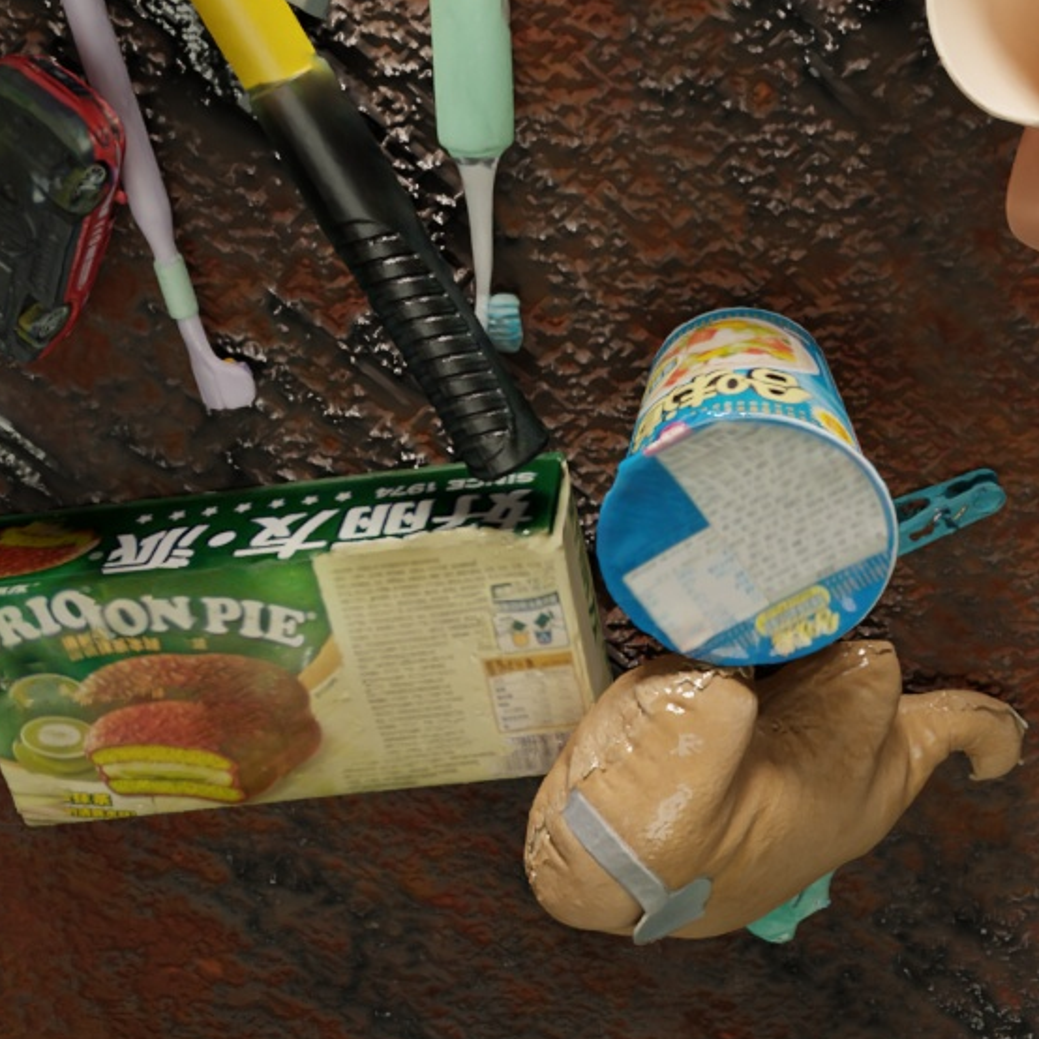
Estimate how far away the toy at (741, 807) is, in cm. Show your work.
Edges: (570, 928), (973, 690)
Real size ≈ 18.3 cm
Size in the image = √((973 − 570)² + (928 − 690)²) = 468 px
Focal length ≈ 1720 px
Distance from the camera = focal length × real size ÷ size in the image = 1720 × 18.3 ÷ 468 = 67.3 cm
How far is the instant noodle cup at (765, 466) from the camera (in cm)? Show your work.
Edges: (747, 307), (747, 665)
Real size ≈ 12.5 cm
Size in the image = 665 − 307 = 358 px
Distance from the camera = focal length × real size ÷ size in the image = 1720 × 12.5 ÷ 358 = 60.1 cm
